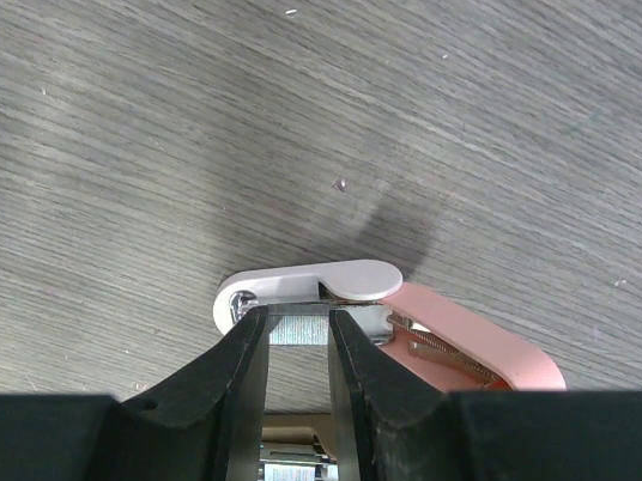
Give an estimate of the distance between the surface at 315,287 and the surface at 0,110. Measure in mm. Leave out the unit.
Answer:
114
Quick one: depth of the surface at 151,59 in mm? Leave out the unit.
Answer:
140
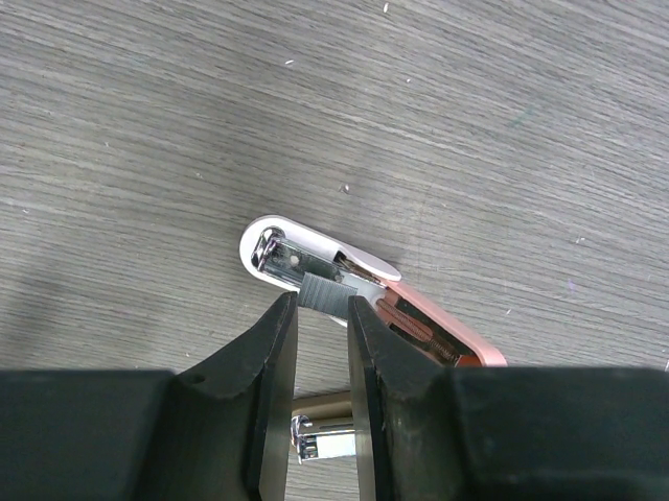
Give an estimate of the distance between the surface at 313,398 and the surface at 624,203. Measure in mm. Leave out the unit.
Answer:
177
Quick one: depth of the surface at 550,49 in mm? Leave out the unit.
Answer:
169
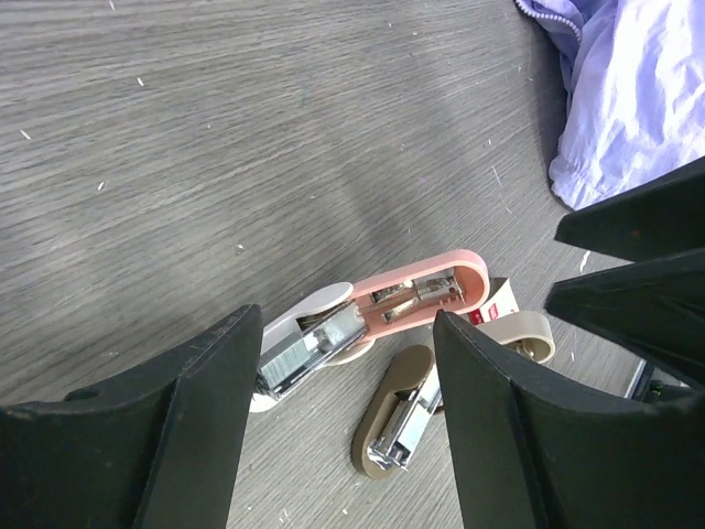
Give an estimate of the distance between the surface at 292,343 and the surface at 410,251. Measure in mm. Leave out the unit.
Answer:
101
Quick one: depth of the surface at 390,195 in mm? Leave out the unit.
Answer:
237
